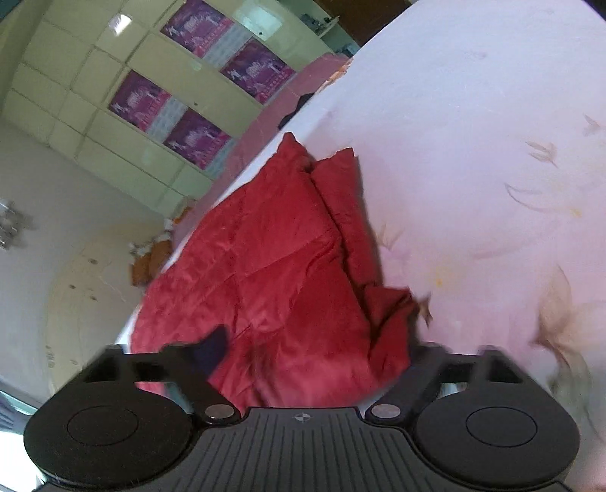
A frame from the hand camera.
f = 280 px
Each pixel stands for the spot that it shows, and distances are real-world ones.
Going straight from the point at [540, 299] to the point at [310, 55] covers 2.215 meters.
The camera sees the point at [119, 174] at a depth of 1.903 meters.
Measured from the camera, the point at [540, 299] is 0.100 meters away.
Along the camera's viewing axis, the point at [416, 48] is 0.260 meters out.
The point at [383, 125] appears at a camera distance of 0.243 meters.
